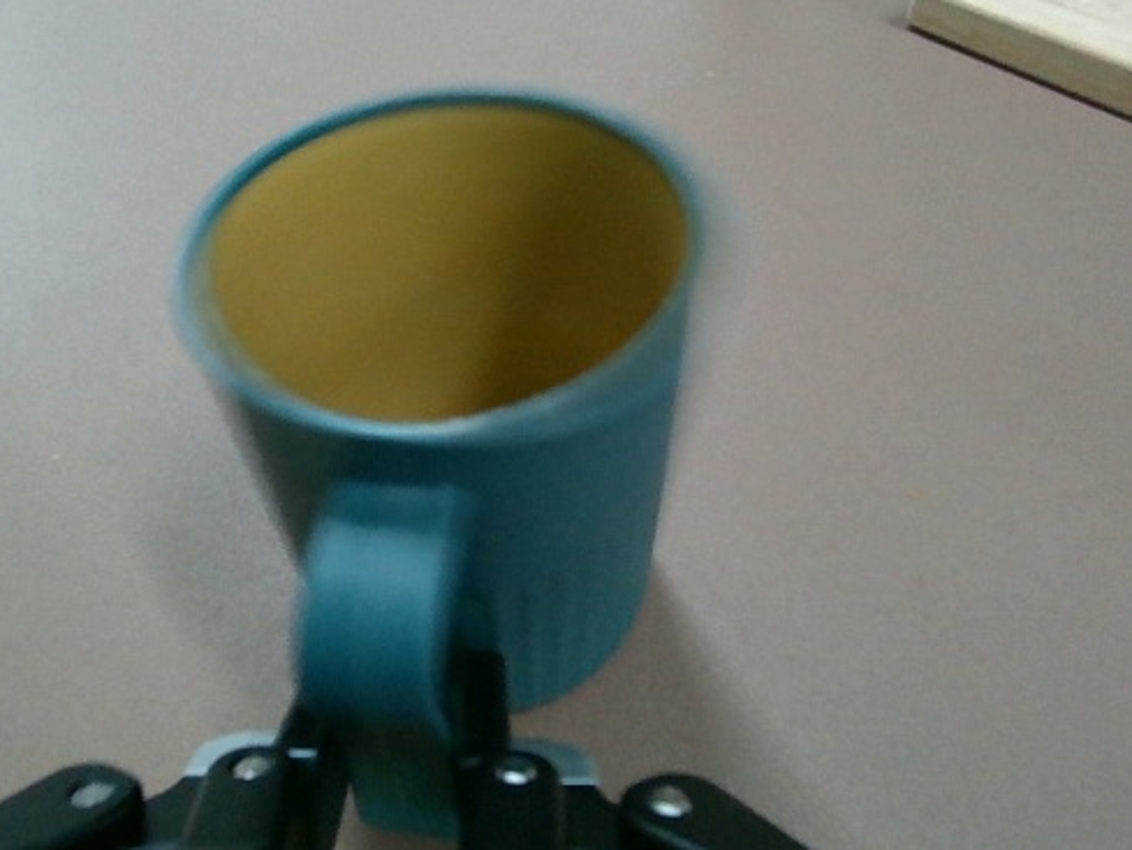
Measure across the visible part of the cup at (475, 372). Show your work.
Physical span ≈ 11.6 cm
Edges: (388, 101), (576, 683)
Span in the image = √((576 − 388)² + (683 − 101)²) = 612 px
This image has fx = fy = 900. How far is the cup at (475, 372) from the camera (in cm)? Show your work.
Distance = focal length × physical span / span in the image = 900 × 11.6 / 612 = 17.1 cm
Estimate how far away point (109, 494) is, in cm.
23.6
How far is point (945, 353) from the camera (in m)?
0.239
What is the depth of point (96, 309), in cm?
28.9
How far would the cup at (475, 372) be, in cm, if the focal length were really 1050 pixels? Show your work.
Distance = focal length × physical span / span in the image = 1050 × 11.6 / 612 = 19.9 cm
